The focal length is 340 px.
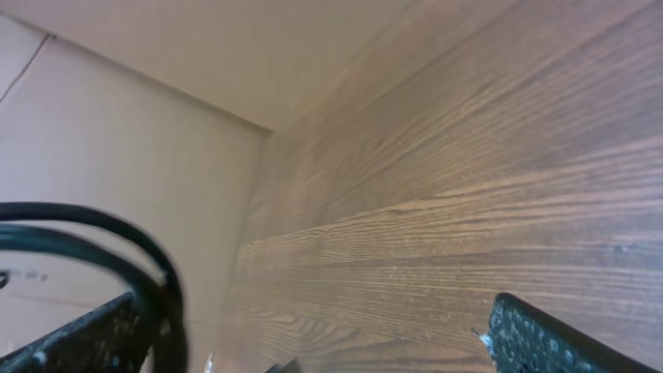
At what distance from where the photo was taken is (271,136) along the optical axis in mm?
1082

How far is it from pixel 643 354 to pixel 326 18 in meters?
0.644

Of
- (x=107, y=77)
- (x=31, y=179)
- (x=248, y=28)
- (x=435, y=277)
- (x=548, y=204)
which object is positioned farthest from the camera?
(x=107, y=77)

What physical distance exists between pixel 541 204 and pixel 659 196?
0.246 ft

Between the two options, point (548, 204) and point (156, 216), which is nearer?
point (548, 204)

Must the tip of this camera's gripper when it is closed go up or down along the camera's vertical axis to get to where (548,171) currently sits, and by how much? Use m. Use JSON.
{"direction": "up", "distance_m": 0.046}

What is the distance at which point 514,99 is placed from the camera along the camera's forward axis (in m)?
0.342

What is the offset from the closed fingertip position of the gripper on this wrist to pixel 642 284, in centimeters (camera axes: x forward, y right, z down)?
(12.0, 20.3, 2.9)

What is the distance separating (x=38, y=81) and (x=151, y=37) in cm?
34.5

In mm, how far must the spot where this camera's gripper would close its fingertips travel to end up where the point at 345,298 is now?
406

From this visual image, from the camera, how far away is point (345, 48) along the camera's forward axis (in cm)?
70.8

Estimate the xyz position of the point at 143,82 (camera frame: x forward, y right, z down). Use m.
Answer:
(0.978, -0.542, -0.300)

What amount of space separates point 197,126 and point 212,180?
17.3 centimetres

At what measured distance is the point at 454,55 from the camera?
44.5 centimetres

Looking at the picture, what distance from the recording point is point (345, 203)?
0.565 m

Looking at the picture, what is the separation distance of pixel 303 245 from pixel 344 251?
0.152 m

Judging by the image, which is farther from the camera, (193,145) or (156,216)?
(193,145)

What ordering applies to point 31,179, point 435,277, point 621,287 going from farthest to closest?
point 31,179
point 435,277
point 621,287

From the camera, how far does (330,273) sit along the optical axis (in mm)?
535

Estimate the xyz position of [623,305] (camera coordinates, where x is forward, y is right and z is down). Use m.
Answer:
(0.221, 0.195, 0.080)

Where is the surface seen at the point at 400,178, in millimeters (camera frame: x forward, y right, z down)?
(460, 98, -8)

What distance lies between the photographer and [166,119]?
988 mm

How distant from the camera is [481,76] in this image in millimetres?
391

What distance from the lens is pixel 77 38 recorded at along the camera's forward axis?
33.37 inches

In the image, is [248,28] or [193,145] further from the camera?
[193,145]

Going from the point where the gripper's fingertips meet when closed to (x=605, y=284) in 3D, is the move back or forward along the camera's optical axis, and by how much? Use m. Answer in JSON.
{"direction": "forward", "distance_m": 0.137}

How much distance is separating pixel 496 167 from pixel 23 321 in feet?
3.305
